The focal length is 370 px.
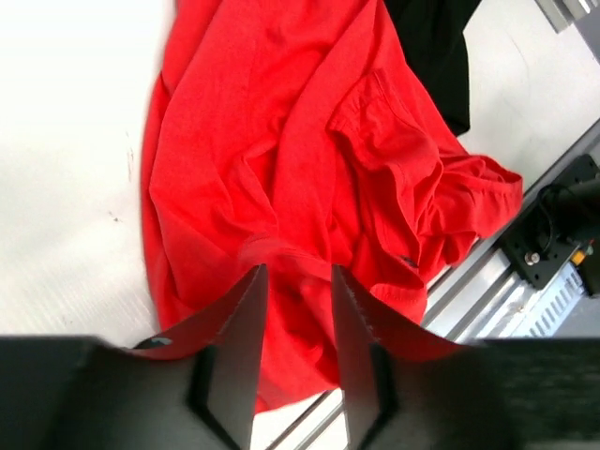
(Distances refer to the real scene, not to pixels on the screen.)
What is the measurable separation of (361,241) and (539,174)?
26.8 cm

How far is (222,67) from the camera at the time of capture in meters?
0.288

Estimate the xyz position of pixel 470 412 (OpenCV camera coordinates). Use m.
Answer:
(0.016, 0.017, 0.034)

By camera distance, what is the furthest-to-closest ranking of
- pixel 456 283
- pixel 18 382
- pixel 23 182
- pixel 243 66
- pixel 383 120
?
1. pixel 456 283
2. pixel 383 120
3. pixel 243 66
4. pixel 23 182
5. pixel 18 382

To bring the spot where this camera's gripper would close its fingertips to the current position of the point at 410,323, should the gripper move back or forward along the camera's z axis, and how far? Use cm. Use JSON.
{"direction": "back", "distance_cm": 6.2}

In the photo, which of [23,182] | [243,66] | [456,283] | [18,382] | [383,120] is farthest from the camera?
[456,283]

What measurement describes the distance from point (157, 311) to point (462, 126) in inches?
13.66

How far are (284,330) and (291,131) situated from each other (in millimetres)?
155

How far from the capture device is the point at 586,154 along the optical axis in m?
0.454

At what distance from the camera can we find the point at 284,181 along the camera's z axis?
292mm

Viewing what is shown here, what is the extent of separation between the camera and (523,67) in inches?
17.95

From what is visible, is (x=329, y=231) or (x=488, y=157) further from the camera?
(x=488, y=157)

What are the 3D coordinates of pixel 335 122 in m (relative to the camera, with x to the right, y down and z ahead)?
(0.028, -0.092, 0.313)

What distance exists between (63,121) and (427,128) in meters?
0.311

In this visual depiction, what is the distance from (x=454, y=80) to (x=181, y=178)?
300 millimetres

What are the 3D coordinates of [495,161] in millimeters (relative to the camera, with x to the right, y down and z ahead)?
(203, -73, 384)

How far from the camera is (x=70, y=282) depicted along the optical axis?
0.247 meters

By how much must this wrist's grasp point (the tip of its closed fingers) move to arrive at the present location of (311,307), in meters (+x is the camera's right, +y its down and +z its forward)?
(0.008, 0.035, 0.099)

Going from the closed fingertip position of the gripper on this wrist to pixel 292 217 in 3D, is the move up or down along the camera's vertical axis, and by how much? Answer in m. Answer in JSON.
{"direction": "up", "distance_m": 0.028}

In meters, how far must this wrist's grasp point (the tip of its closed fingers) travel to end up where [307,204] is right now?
0.148

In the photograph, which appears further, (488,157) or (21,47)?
(488,157)

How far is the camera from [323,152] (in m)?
0.314

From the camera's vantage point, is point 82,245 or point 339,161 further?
point 339,161

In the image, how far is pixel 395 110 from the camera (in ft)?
1.056

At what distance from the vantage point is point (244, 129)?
0.300 m

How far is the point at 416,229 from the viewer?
0.317 meters

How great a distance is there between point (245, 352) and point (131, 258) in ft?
0.666
